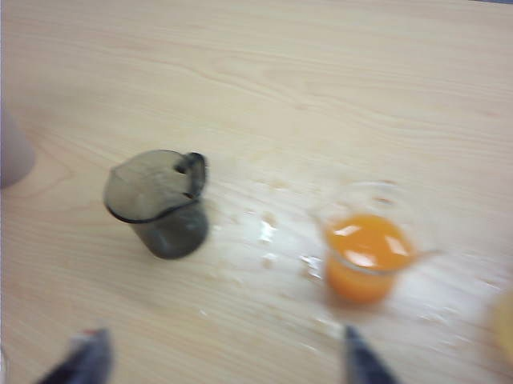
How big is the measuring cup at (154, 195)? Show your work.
True size ≈ 7.7 cm
Opposite edges: (153, 150), (157, 256)
Apparent size = √((157 − 153)² + (256 − 150)²) = 106 px
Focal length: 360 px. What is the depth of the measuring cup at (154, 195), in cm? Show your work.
Distance from the camera = focal length × true size / apparent size = 360 × 7.7 / 106 = 26.2 cm
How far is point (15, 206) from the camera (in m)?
0.31
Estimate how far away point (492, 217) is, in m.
0.27
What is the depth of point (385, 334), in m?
0.23
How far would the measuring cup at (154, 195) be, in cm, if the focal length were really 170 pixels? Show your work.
Distance from the camera = focal length × true size / apparent size = 170 × 7.7 / 106 = 12.3 cm
